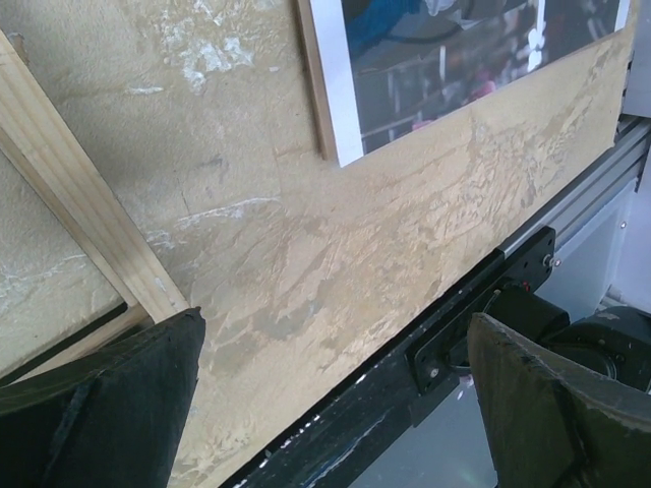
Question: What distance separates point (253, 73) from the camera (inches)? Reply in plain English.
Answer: Looking through the camera, point (253, 73) is about 7.3 in away.

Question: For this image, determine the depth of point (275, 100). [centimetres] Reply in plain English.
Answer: From the viewpoint of this photo, point (275, 100) is 19.5 cm away.

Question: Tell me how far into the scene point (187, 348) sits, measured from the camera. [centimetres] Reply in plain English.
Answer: Point (187, 348) appears at a camera distance of 13.4 cm.

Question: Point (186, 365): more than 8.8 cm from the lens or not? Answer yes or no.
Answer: Yes

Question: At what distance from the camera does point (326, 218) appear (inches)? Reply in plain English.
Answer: Looking through the camera, point (326, 218) is about 9.5 in away.

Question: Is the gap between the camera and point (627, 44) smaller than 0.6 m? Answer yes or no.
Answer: Yes

